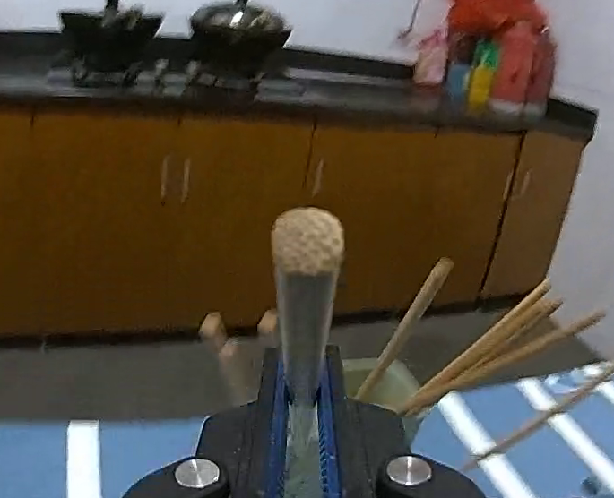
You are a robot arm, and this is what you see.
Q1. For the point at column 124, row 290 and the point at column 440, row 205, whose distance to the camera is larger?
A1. point at column 440, row 205

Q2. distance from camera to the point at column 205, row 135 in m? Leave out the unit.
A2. 1.41

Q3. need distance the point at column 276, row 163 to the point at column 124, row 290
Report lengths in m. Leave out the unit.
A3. 0.56

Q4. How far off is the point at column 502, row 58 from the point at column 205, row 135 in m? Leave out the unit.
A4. 1.24

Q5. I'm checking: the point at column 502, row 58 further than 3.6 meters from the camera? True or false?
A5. false

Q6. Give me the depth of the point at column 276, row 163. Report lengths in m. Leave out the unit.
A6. 1.52

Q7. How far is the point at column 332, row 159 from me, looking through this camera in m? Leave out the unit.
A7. 1.58

